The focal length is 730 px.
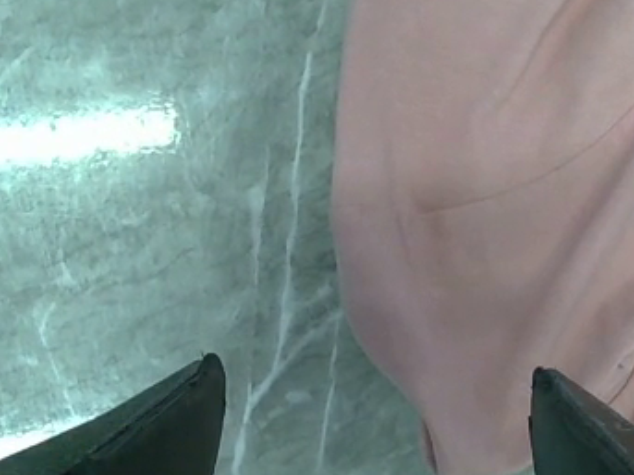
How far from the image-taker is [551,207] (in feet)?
0.880

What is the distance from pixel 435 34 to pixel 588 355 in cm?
13.3

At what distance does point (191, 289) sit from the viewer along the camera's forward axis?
10.14 inches

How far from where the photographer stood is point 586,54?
27.2 centimetres

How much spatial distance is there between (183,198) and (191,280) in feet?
0.092

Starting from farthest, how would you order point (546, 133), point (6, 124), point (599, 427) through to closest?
point (546, 133) > point (6, 124) > point (599, 427)

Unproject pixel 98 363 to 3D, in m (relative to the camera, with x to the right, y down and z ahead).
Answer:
(-0.074, 0.043, 0.255)

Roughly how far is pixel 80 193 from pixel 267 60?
3.02 inches

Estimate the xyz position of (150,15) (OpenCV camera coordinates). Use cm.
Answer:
(-5.4, -7.2, 25.1)

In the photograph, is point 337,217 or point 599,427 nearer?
point 599,427

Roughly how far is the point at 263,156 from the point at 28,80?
0.077m

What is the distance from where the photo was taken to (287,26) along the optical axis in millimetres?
258

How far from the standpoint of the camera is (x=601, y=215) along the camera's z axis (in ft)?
0.872

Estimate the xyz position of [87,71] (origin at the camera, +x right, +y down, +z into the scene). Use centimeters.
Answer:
(-7.3, -5.3, 24.9)

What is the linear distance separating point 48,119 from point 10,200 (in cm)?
2.9

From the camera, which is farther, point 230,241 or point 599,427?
point 230,241

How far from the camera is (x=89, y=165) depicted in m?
0.251

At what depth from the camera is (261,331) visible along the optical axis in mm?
262

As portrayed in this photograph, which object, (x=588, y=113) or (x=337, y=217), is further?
(x=588, y=113)

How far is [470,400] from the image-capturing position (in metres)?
0.256

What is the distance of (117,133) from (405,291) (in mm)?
110

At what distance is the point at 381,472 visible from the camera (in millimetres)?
272

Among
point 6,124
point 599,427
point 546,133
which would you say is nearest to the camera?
point 599,427
